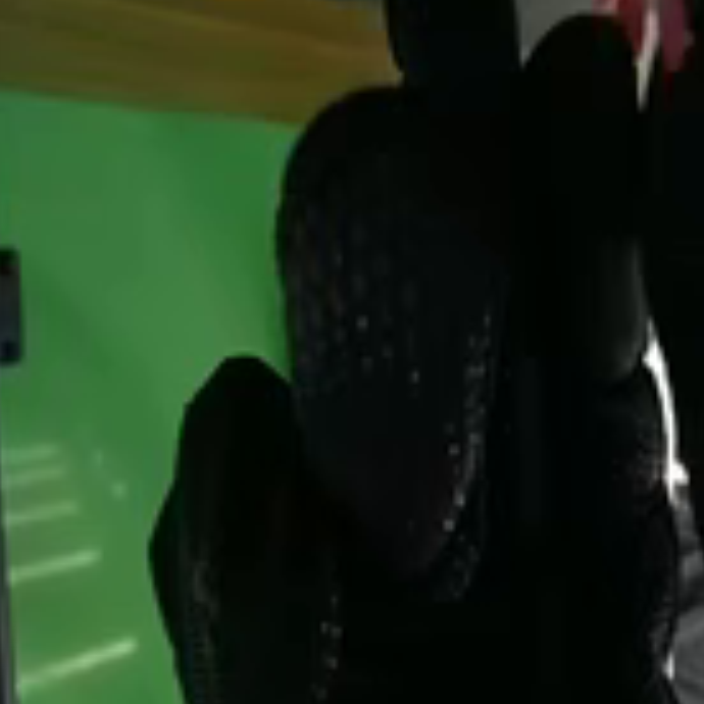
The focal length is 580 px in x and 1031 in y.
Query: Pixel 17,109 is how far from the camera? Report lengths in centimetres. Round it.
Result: About 95 centimetres
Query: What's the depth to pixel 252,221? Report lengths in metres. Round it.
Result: About 1.19 metres
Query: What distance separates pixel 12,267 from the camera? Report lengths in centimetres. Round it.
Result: About 30 centimetres
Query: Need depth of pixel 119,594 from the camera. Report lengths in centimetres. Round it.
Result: About 104 centimetres
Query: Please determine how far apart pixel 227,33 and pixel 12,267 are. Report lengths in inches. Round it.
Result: About 5 inches
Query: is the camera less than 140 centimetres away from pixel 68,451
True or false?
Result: True
